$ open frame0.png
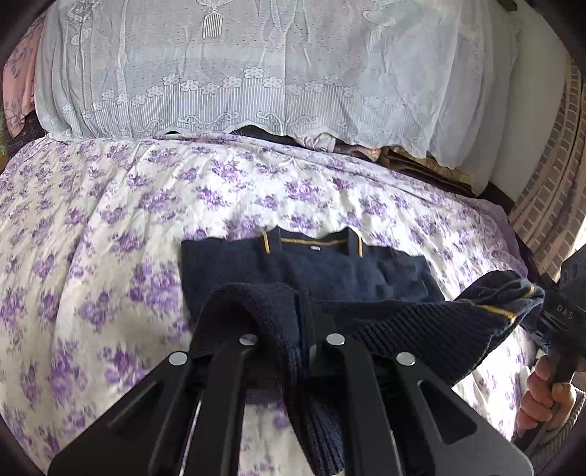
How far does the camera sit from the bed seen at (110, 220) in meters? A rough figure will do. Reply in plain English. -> 0.26 m or so.
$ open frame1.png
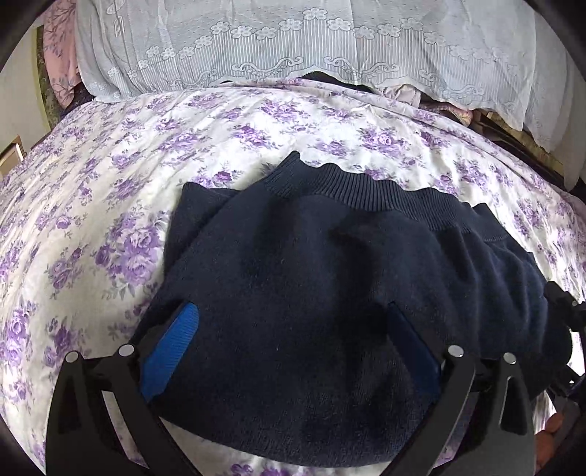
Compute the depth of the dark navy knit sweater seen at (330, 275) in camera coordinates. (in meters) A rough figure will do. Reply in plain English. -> Roughly 0.13 m from the viewpoint.
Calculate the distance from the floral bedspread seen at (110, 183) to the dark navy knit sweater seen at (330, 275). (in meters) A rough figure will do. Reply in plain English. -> Just about 0.25 m.
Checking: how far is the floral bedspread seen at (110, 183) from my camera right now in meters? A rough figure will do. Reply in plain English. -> Close to 0.19 m.
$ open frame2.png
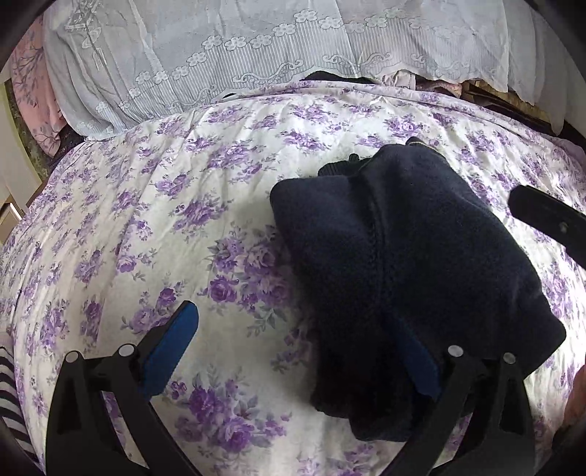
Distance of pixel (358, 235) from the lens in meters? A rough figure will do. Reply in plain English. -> Roughly 0.13 m from the viewpoint.
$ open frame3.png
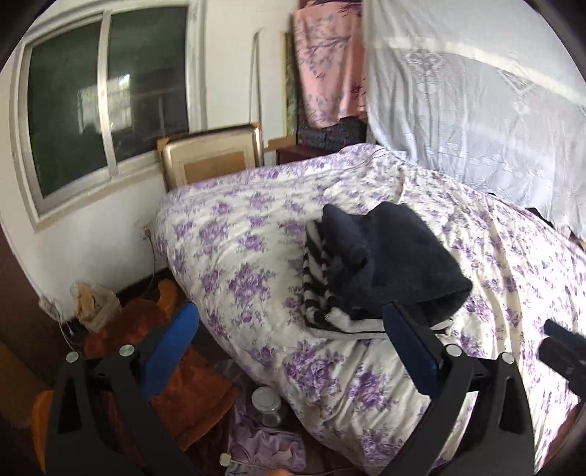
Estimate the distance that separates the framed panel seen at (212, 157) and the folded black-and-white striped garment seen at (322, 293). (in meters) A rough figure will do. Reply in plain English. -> approx 1.23 m
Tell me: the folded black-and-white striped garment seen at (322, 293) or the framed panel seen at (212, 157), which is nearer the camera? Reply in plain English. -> The folded black-and-white striped garment.
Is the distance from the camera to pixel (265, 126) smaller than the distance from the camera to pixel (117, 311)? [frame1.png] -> nope
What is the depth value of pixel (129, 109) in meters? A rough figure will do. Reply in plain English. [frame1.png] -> Close to 0.37 m.
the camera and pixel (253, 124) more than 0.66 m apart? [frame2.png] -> nope
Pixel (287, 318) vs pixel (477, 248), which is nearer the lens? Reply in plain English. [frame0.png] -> It looks like pixel (287, 318) is nearer.
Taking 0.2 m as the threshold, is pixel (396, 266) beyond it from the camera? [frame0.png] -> yep
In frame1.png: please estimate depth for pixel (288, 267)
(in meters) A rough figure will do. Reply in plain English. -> About 0.14 m from the camera.
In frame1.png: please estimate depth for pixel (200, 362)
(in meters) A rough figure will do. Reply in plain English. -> Somewhere near 0.09 m.
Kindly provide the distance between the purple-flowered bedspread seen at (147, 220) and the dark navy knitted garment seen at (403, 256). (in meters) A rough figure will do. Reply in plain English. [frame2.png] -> ~0.22 m
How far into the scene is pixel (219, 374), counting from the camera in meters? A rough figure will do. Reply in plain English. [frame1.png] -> Its depth is about 0.09 m.
